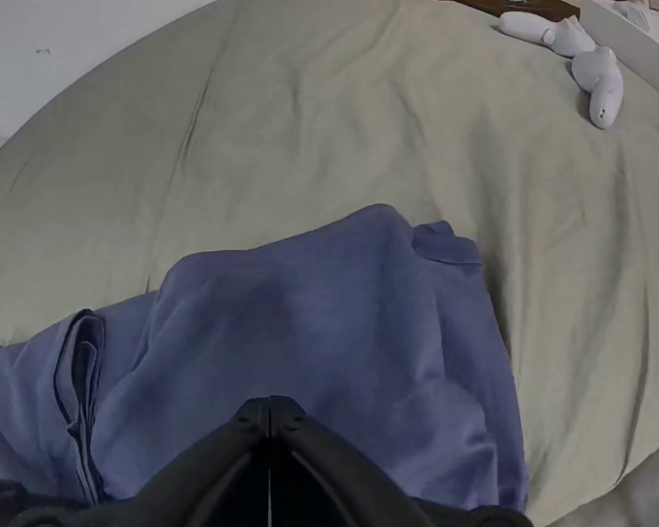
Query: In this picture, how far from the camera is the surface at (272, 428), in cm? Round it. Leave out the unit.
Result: 8
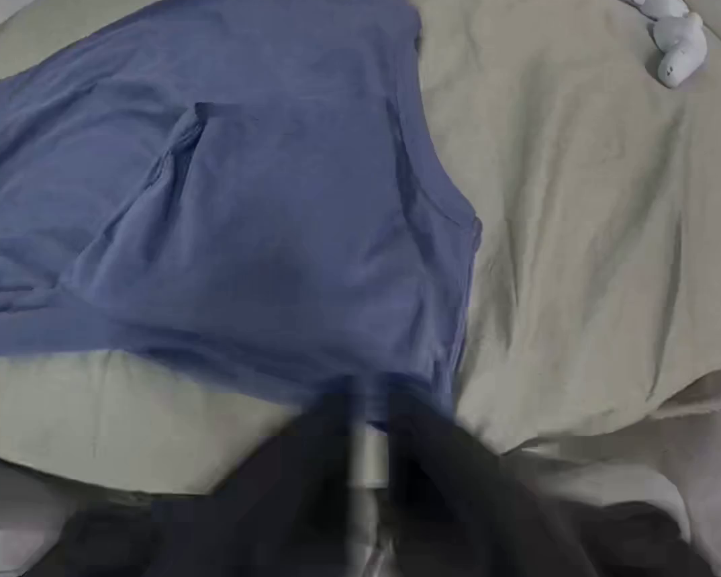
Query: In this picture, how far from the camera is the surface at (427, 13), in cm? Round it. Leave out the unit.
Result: 29
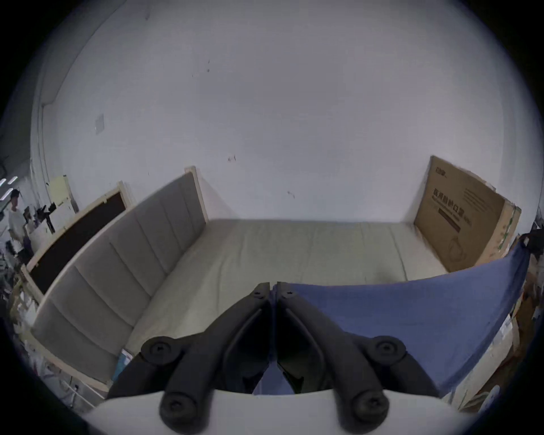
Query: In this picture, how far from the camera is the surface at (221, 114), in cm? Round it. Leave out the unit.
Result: 73
